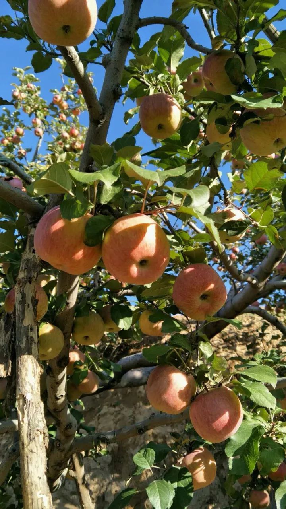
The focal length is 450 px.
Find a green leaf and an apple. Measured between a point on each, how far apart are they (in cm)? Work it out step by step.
Green leaf: at (53, 181), depth ≈ 49.1 cm
Apple: at (136, 249), depth ≈ 51.0 cm
Offset across the image ≈ 11.7 cm
Depth offset = 51.0 - 49.1 = 1.9 cm
Straight-line distance = √(offset across the image² + depth offset²) = √(11.7² + 1.9²) = 11.9 cm
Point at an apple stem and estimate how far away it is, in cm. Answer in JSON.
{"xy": [145, 196], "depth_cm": 53.8}
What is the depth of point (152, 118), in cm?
77.9
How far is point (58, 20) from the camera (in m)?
0.588
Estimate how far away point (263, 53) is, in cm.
65.2
